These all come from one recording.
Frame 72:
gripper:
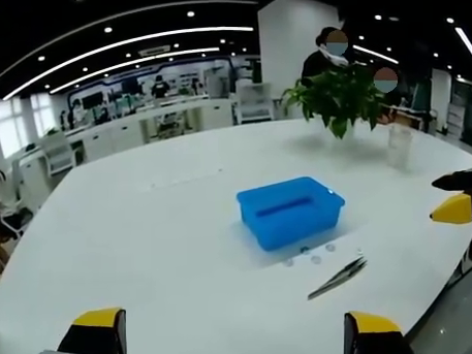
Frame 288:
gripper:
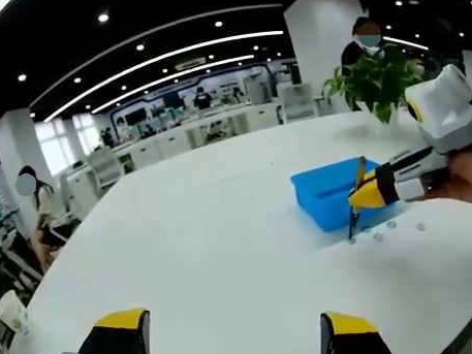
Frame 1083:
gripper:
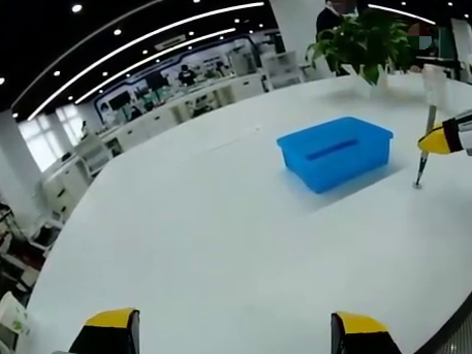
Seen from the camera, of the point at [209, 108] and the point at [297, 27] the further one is the point at [209, 108].
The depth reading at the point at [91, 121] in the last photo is 4.43 meters.
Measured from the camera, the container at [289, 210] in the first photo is 0.43 meters away.
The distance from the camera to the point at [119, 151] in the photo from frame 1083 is 2.68 meters.
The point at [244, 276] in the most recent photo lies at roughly 0.22 meters from the camera.
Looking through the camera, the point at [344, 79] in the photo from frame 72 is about 0.63 meters away.
